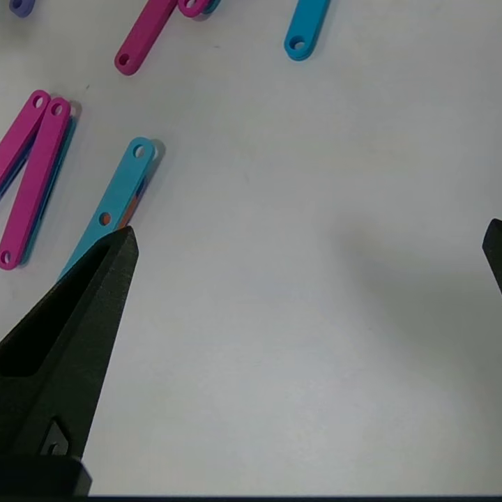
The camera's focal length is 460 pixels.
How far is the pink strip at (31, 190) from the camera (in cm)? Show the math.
Actual span ≈ 12.9 cm
Opposite edges: (6, 269), (62, 99)
Span in the image = √((62 − 6)² + (269 − 99)²) = 179 px
Depth = focal length × actual span / span in the image = 460 × 12.9 / 179 = 33.2 cm
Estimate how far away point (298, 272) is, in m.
0.27
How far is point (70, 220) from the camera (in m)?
0.32
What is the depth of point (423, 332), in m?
0.24
